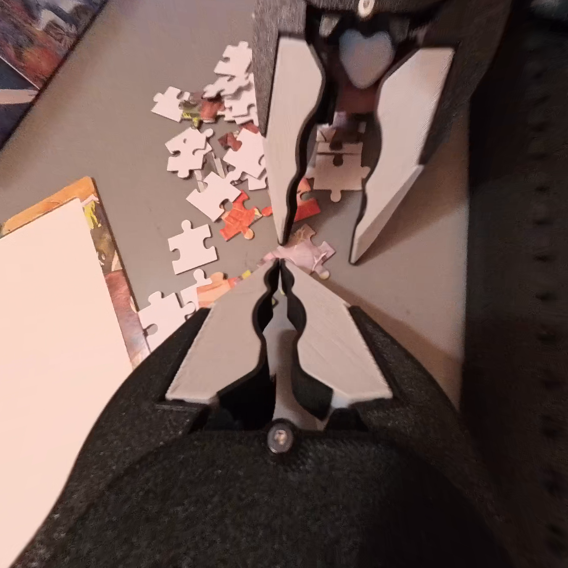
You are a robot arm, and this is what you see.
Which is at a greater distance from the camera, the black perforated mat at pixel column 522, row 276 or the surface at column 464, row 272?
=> The surface at column 464, row 272.
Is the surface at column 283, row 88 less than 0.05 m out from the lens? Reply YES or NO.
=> NO.
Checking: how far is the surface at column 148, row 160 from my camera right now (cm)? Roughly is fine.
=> 21 cm.
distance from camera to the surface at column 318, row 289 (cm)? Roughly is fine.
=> 11 cm.
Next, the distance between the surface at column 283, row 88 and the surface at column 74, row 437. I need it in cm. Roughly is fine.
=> 24 cm.
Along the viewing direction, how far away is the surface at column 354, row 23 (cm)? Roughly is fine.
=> 10 cm.
